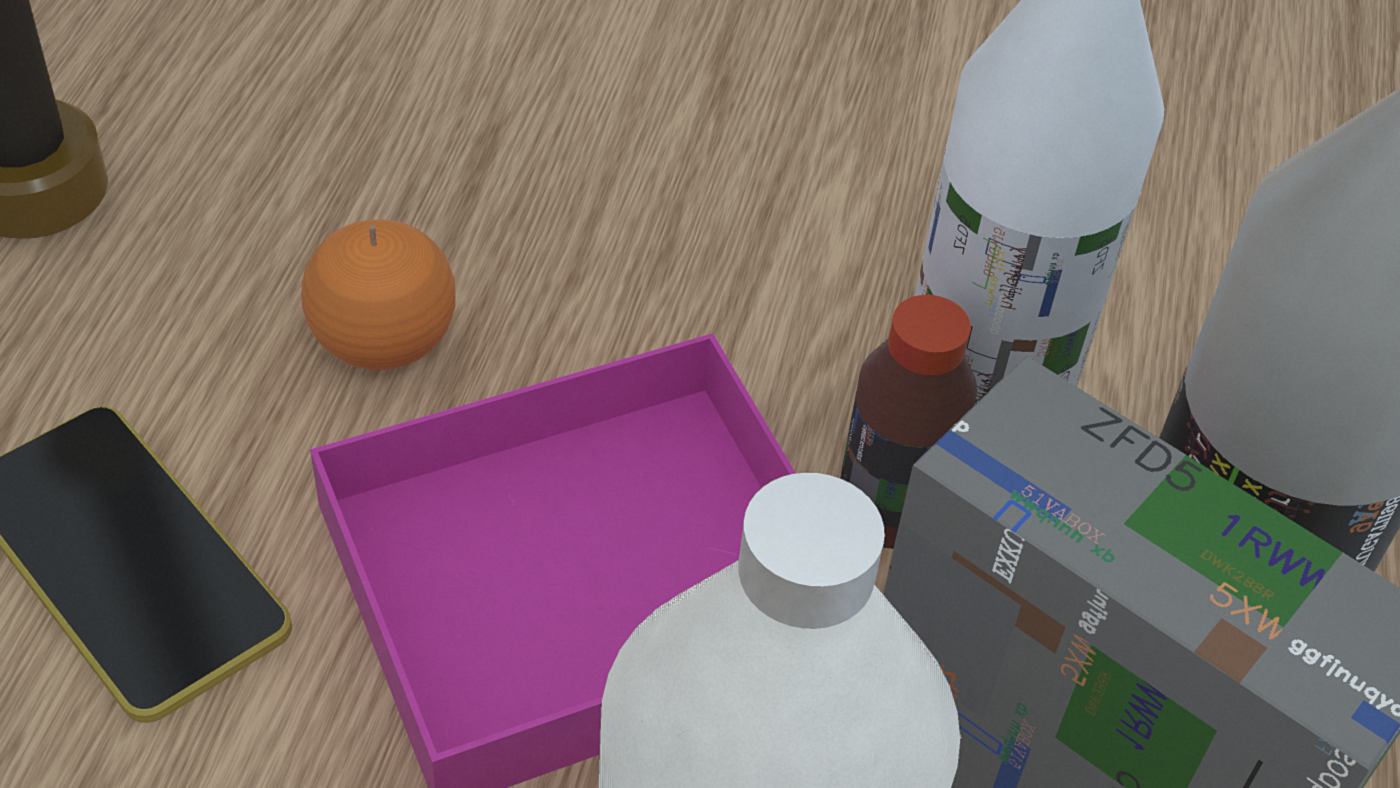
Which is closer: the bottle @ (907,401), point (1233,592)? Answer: point (1233,592)
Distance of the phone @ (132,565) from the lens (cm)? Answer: 74.5
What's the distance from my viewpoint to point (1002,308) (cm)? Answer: 72.6
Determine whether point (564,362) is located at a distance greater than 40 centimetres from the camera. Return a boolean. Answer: true
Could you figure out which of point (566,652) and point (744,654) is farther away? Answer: point (566,652)
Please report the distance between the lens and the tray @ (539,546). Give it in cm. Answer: 76.9
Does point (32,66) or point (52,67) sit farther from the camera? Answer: point (52,67)
